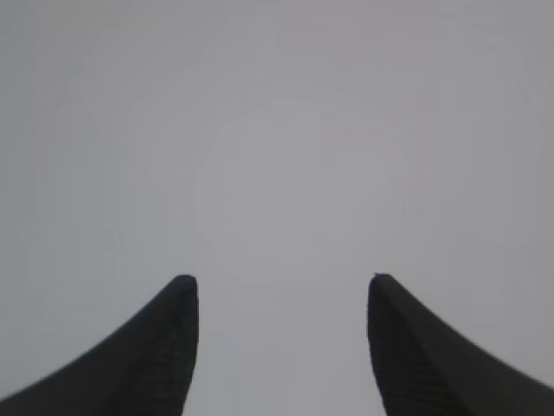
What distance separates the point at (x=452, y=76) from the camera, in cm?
approximately 35.5cm
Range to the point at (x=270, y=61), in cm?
approximately 34.4cm
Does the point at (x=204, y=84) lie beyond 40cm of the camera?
nope
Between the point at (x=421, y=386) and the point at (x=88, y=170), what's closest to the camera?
the point at (x=421, y=386)
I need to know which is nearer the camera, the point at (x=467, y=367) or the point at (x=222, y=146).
the point at (x=467, y=367)
